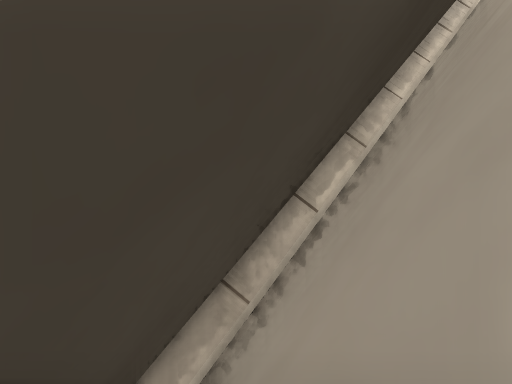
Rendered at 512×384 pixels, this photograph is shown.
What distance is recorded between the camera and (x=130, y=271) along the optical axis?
0.256 m

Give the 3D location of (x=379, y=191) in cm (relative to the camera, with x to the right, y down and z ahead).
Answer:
(14.0, -0.1, 42.9)

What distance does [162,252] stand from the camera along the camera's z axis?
29.6cm

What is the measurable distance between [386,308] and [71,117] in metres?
0.139

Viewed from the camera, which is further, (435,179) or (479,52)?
(479,52)

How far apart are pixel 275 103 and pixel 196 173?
0.303 feet

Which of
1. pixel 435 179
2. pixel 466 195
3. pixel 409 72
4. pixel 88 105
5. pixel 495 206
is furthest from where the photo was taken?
pixel 409 72

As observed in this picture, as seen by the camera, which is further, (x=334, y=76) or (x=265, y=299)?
(x=265, y=299)

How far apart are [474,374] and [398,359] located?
0.124 feet

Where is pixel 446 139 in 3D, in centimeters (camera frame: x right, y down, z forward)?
(14.8, -4.1, 29.4)

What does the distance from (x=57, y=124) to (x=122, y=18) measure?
3.4 cm

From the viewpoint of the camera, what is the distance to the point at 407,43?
113.4 centimetres

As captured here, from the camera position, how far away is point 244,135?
274 mm

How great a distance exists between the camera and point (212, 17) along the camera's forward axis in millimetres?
135

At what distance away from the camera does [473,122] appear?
0.252 meters

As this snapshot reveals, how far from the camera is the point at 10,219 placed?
0.375ft

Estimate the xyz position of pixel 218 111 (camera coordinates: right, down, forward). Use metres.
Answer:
(-0.020, -0.043, 0.200)

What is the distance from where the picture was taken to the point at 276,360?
28.8cm

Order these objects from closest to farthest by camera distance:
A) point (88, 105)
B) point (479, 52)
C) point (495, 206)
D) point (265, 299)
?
point (88, 105) < point (495, 206) < point (479, 52) < point (265, 299)

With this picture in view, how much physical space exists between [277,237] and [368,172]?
1.574ft

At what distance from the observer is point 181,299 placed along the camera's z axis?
1.922ft

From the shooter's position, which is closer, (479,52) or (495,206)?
(495,206)

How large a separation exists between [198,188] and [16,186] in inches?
6.25
